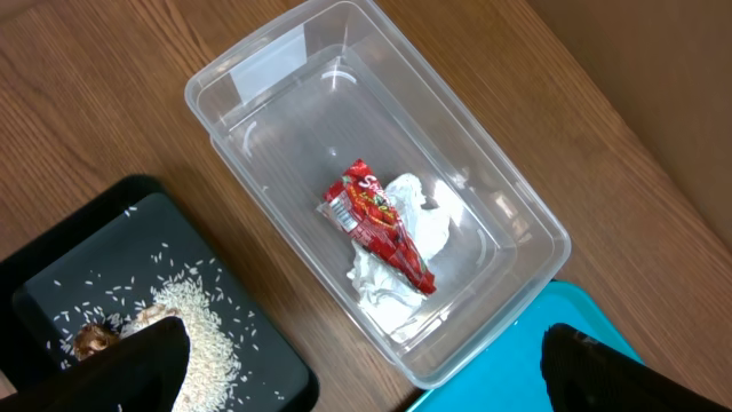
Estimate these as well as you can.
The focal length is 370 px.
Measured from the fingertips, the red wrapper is 9.6 inches away.
